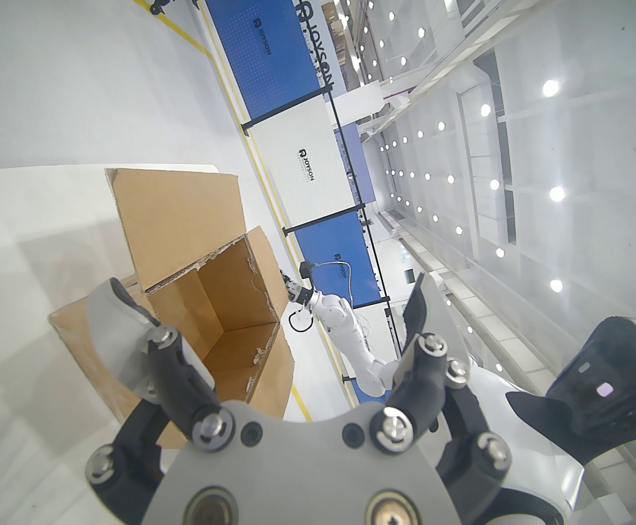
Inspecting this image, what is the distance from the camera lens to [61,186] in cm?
32.2

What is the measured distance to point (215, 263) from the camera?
1.817 feet

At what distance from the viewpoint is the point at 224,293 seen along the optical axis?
579 millimetres

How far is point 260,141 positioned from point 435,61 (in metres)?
4.817

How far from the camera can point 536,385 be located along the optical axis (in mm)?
3996

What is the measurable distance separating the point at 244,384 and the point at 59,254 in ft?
1.082

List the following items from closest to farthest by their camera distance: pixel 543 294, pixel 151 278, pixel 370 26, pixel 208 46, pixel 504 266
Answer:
1. pixel 151 278
2. pixel 208 46
3. pixel 543 294
4. pixel 504 266
5. pixel 370 26

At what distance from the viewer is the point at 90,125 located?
102.2 cm

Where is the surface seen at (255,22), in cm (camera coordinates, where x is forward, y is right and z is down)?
(240.7, -53.1, -263.5)

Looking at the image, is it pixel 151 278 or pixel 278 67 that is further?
pixel 278 67

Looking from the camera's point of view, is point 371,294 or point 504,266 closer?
point 371,294

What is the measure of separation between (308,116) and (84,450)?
3.124m

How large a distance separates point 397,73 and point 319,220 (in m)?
5.858

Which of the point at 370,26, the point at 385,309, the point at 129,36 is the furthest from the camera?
the point at 370,26

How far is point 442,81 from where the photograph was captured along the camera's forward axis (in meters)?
5.138

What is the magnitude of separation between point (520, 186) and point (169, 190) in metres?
6.067

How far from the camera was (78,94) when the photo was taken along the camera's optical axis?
98.6 cm

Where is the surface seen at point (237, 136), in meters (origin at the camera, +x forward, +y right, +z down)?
(2.680, -0.766, -1.486)

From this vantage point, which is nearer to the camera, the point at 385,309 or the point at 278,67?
the point at 278,67

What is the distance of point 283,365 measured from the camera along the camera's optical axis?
537mm

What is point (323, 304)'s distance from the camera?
78.2 cm

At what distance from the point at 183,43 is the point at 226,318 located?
2.726 metres

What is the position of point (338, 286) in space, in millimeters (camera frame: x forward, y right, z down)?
(3534, 499, 288)
